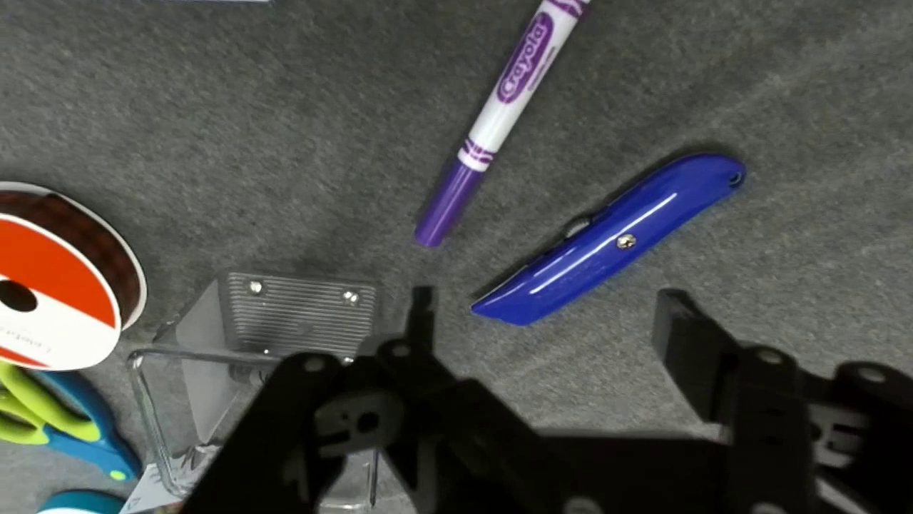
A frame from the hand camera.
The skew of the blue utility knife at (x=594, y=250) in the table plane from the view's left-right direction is 43°.
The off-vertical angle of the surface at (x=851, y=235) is 90°.
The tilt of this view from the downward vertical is 34°.
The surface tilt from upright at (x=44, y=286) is 88°.
